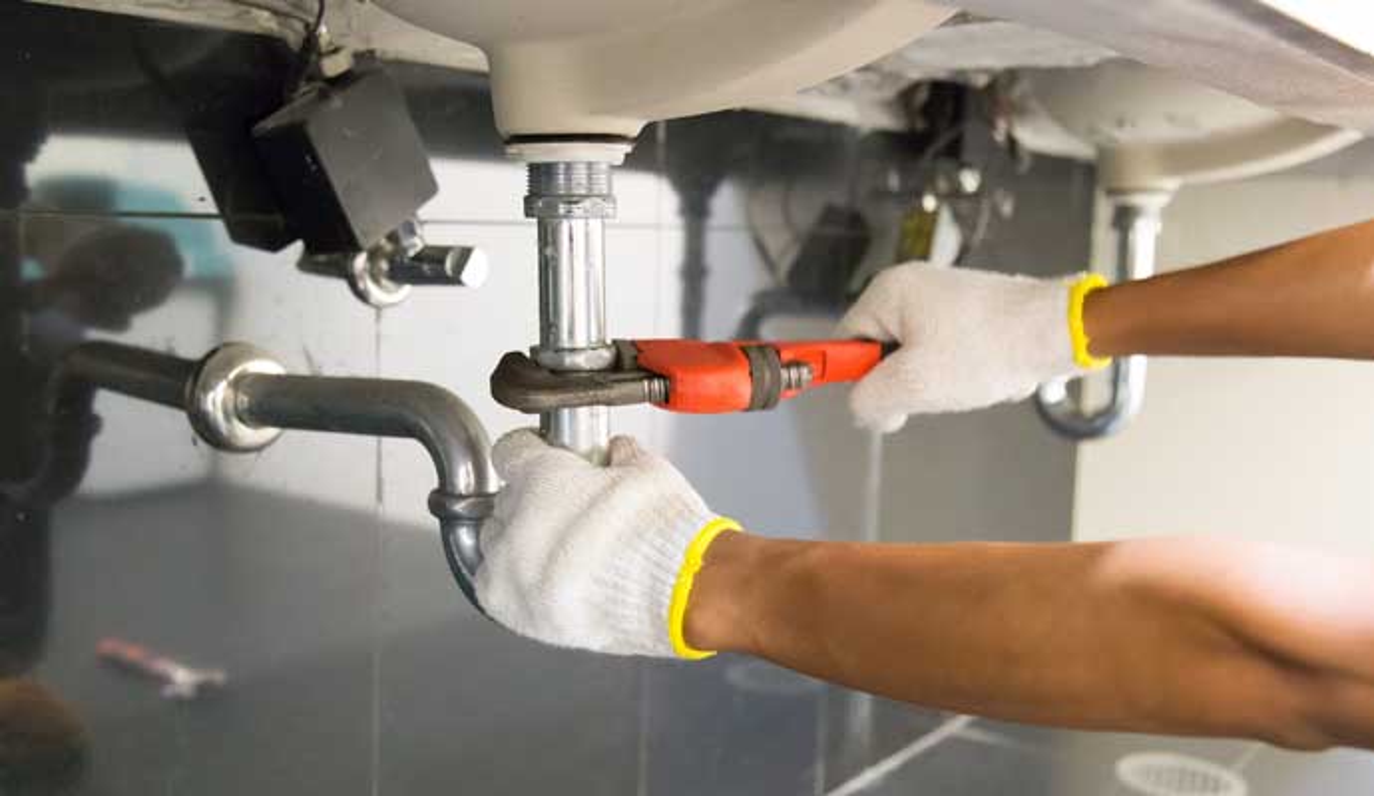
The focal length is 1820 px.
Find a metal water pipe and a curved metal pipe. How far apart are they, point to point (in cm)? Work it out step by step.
Metal water pipe: at (574, 289), depth: about 96.9 cm
Curved metal pipe: at (395, 420), depth: about 101.7 cm
Offset in the image plane: about 12.5 cm
Depth offset = 101.7 - 96.9 = 4.8 cm
Distance = sqrt(offset in the image plane^2 + depth offset^2) = sqrt(12.5^2 + 4.8^2) = 13.4 cm
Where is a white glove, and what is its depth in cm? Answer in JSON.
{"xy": [594, 548], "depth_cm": 86.4}
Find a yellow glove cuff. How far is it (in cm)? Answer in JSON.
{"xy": [687, 582], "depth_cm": 85.0}
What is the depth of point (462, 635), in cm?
133.3
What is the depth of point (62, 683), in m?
1.073
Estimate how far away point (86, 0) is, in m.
1.042
